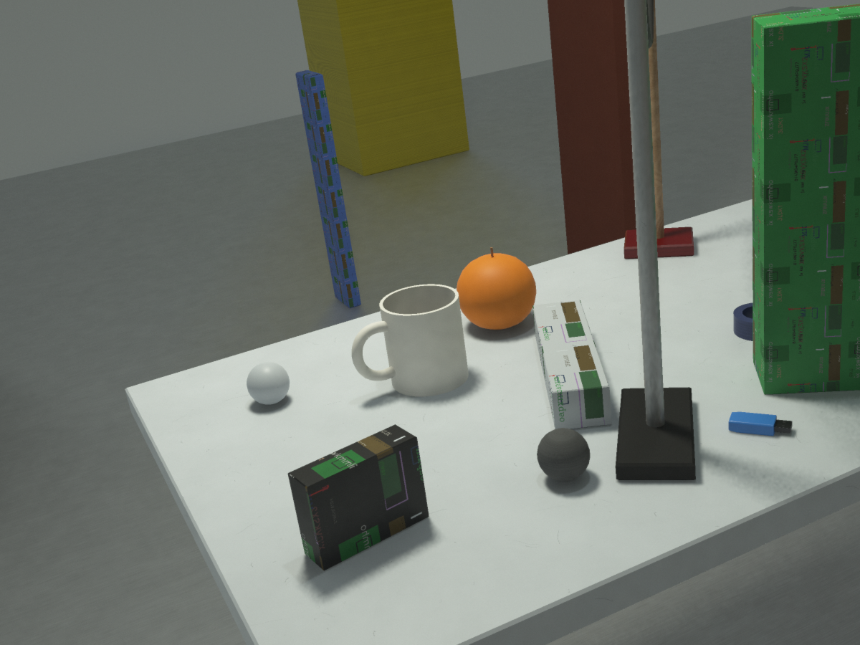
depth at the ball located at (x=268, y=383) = 93.7 cm
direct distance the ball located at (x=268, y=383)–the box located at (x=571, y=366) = 27.6 cm
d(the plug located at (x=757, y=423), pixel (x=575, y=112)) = 167.1 cm
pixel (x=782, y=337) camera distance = 83.5 cm
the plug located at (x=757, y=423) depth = 79.8 cm
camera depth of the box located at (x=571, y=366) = 87.1 cm
